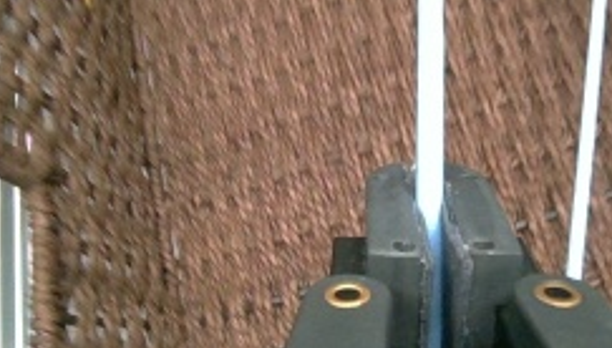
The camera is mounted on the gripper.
Question: Which one is less deep in the scene, the point at (610,139) or the basket located at (283,142)?
Answer: The point at (610,139)

Question: Quick one: depth of the point at (449,145)?
Answer: 218 mm

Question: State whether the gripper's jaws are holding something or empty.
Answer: Holding something

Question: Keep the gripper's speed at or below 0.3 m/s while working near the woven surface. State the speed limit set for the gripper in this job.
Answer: The gripper's speed limit is 0.3 m/s.

Question: From the camera, how far is the point at (487,1)?
Answer: 236 mm

Question: Distance, the point at (311,245) to the basket located at (283,142)?
Answer: 48 mm

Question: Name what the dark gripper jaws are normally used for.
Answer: Grasping and holding objects

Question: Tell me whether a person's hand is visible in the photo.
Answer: No

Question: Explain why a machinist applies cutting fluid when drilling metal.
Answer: Cutting fluid cools and lubricates the drill bit so that it cuts cleanly and lasts longer.

